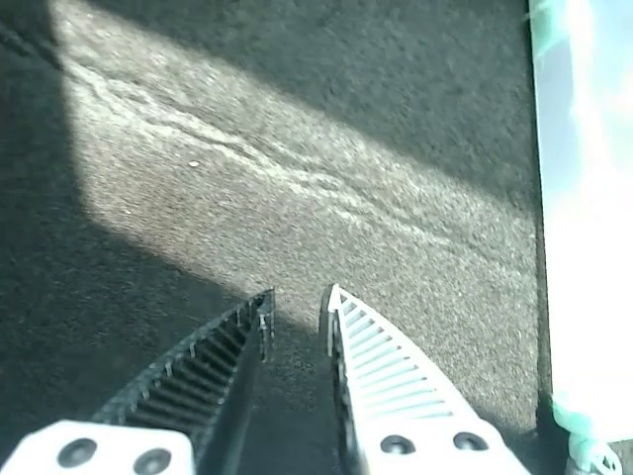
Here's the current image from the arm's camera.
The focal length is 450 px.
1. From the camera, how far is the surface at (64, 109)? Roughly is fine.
17 cm
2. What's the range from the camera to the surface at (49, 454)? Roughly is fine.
7 cm
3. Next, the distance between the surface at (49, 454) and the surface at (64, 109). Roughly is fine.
14 cm
